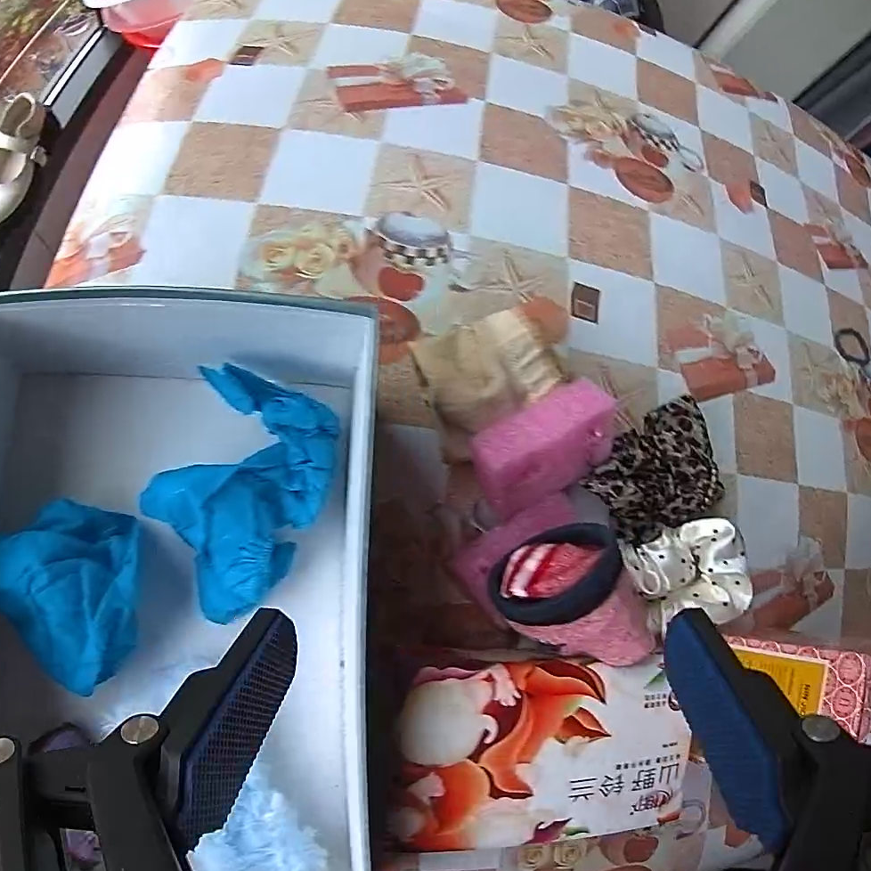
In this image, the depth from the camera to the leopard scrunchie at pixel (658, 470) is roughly thirty centimetres.
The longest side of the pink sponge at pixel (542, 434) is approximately seven centimetres.
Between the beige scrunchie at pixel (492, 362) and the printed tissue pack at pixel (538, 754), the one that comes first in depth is the printed tissue pack.
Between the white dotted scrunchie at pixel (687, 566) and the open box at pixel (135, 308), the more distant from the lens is the white dotted scrunchie.
